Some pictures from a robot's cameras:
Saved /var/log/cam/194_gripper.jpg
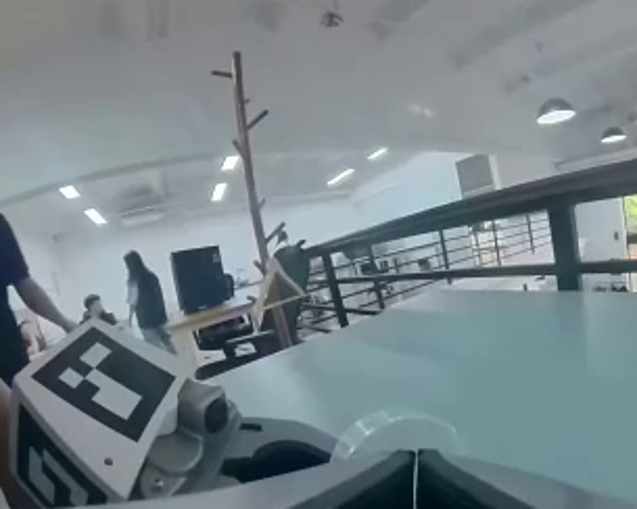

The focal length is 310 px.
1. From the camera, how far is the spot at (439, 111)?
Approx. 463.2 cm.
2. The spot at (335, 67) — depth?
Approx. 398.5 cm.
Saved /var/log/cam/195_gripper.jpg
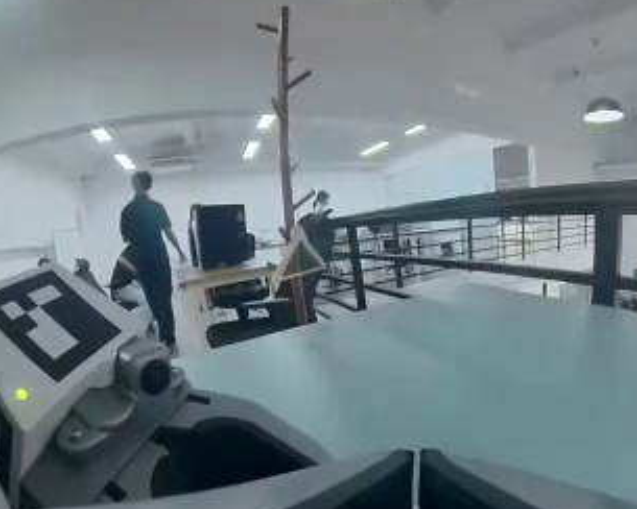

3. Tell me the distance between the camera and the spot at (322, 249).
Approx. 206.3 cm.
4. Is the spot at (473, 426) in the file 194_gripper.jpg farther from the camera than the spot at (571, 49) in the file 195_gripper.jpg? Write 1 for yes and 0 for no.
0
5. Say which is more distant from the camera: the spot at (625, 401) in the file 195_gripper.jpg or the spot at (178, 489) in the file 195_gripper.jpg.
The spot at (625, 401) in the file 195_gripper.jpg.
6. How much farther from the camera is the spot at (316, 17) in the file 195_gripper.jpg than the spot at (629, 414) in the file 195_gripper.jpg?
Approx. 324.7 cm.
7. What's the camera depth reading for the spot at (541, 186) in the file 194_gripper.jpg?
Approx. 66.5 cm.
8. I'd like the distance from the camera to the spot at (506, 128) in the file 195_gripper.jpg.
Approx. 452.6 cm.
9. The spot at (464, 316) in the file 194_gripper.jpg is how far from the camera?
Approx. 62.2 cm.
